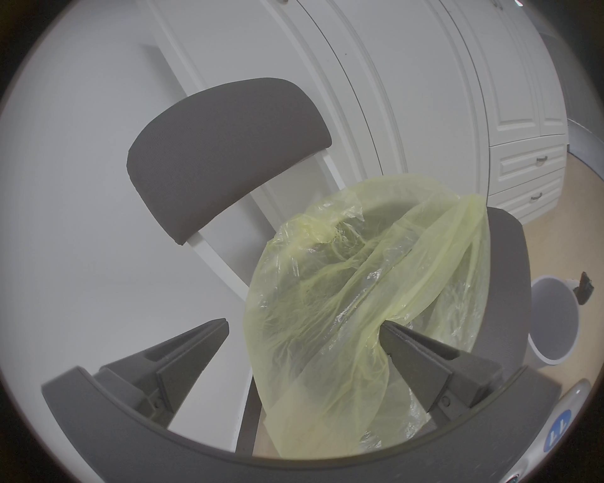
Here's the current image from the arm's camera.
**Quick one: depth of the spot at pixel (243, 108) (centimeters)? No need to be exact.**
Maybe 22 cm.

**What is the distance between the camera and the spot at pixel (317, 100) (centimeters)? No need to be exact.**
32 cm, roughly.

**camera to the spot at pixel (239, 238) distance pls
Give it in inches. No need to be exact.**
27 in or so.

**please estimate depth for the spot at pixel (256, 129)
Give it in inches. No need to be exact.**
It's about 10 in away.

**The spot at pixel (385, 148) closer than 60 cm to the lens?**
yes

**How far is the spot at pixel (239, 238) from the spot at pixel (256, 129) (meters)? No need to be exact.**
roughly 0.52 m

